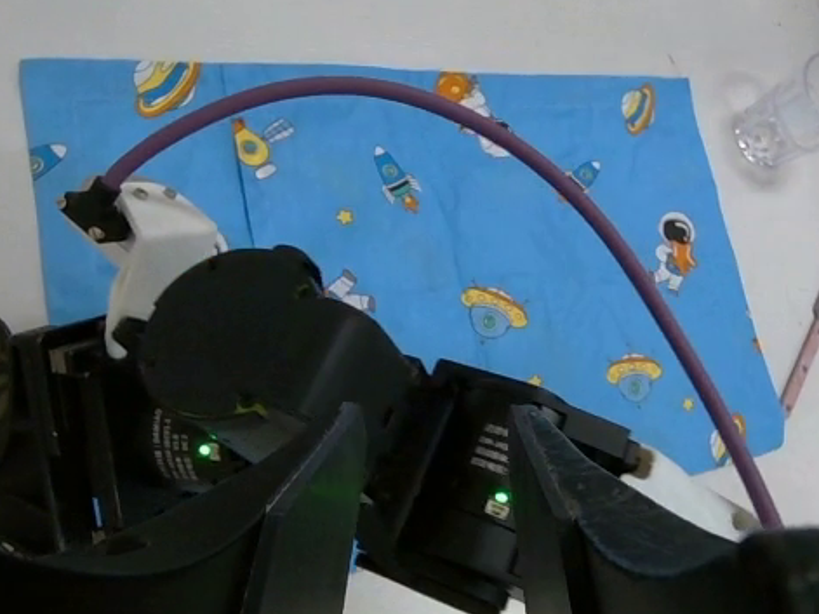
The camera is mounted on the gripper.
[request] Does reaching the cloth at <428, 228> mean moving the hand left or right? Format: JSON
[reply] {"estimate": "left"}
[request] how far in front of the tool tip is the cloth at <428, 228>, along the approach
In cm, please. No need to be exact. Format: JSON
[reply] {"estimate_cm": 31}
